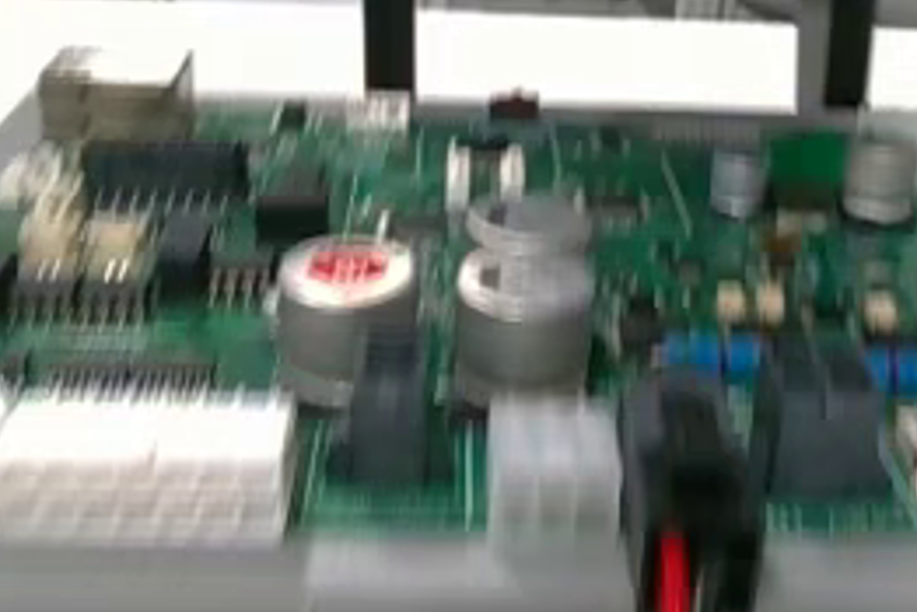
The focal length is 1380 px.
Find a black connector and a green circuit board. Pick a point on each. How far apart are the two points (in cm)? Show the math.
Black connector: pixel (680, 449), depth ≈ 14.8 cm
Green circuit board: pixel (663, 246), depth ≈ 22.6 cm
Offset across the image ≈ 2.2 cm
Depth offset = 22.6 - 14.8 = 7.8 cm
Total distance = sqrt(offset across the image^2 + depth offset^2) = sqrt(2.2^2 + 7.8^2) = 8.1 cm
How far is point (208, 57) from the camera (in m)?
0.766
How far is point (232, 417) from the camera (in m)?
0.160
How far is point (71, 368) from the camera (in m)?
0.187
